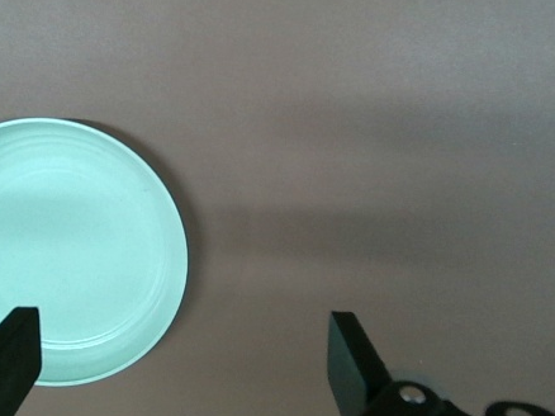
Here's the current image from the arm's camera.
Would moving the gripper 10 cm in its pointing direction leave it still before the mint-green plate at pixel (41, 213)? Return JSON.
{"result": true}
If the jaws kept going straight ahead, would they pass within 4.8 cm of the mint-green plate at pixel (41, 213)? Return JSON.
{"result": false}
